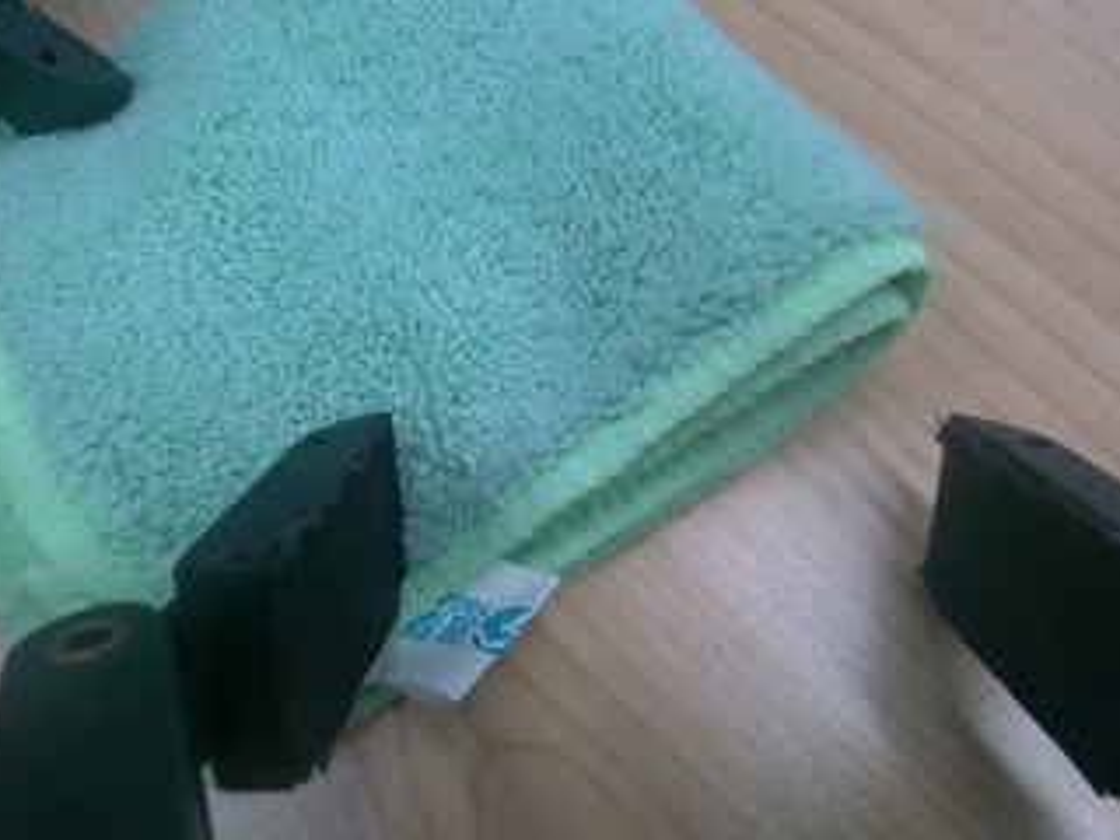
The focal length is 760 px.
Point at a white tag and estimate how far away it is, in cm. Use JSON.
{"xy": [435, 659], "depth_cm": 8.4}
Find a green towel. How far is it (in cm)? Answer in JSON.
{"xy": [484, 218], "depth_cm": 10.0}
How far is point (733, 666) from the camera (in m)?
0.100
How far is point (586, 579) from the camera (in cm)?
10.2
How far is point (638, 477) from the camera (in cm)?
9.3
